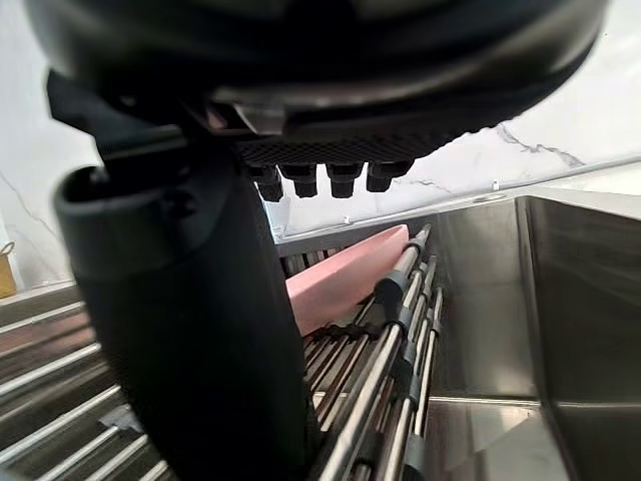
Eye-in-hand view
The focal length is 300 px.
**Question:** Distance of point (594,420) from the lens? No need to be exact.
**Answer:** 17 centimeters

**Question:** Distance of point (382,153) from the lens? No need to be exact.
**Answer:** 7 centimeters

**Question:** Distance of point (397,152) from the lens? No need to be exact.
**Answer:** 7 centimeters

**Question:** Distance of point (496,314) from the lens? No need to be exact.
**Answer:** 26 centimeters

**Question:** Distance of point (501,244) from the lens? No need to be exact.
**Answer:** 25 centimeters

**Question:** Distance of point (458,248) from the lens? No need to be exact.
**Answer:** 27 centimeters

**Question:** How far apart are point (501,244) and point (611,345) in real space, point to point? No need to be exact.
**Answer:** 13 centimeters

**Question:** Find the depth of point (611,345). No need to be exact.
**Answer:** 13 centimeters

